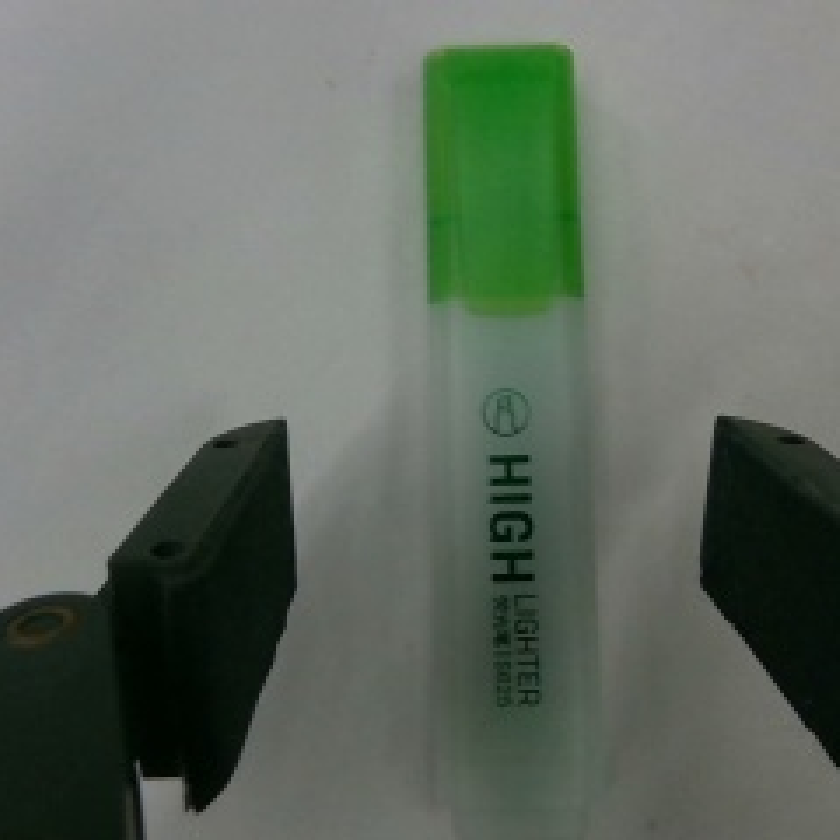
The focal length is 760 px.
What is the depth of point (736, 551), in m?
0.094
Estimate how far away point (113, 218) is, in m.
0.141
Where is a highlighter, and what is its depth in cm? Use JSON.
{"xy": [516, 600], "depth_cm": 12.7}
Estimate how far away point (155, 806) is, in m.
0.121
